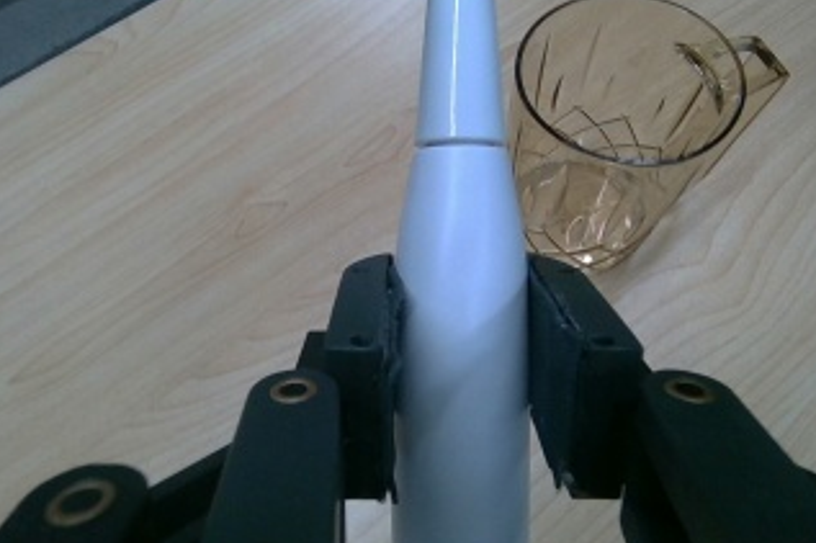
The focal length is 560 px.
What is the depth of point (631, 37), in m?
0.218
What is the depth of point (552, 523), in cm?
22.5
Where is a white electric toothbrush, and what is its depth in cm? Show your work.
Pixel: (464, 425)
Endpoints: (400, 270), (523, 270)
Size in pixels = 523 − 400 = 123 px
Real size ≈ 2.1 cm
Distance from the camera = focal length × real size / size in pixels = 560 × 2.1 / 123 = 9.6 cm
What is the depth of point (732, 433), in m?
0.062
